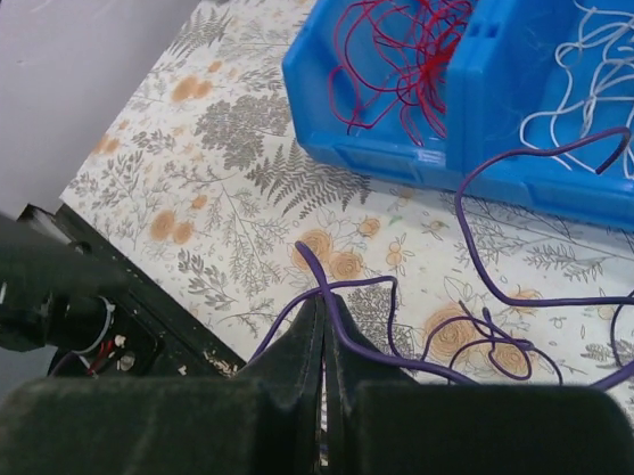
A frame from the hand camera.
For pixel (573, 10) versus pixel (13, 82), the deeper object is pixel (13, 82).
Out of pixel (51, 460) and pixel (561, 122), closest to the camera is pixel (51, 460).
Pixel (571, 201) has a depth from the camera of 27 centimetres.
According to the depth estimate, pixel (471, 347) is 30 centimetres from the camera.
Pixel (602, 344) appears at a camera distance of 27 centimetres.
